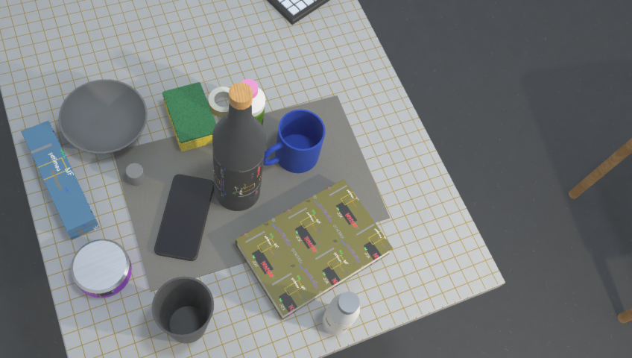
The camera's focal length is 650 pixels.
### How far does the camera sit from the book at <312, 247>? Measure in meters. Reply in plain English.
From the viewpoint of this photo, the book at <312, 247> is 1.026m away.

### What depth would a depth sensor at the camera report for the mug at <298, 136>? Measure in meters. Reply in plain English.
In this image, the depth of the mug at <298, 136> is roughly 1.137m.

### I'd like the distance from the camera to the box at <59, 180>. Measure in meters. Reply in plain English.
The distance between the lens and the box at <59, 180> is 1.011m.

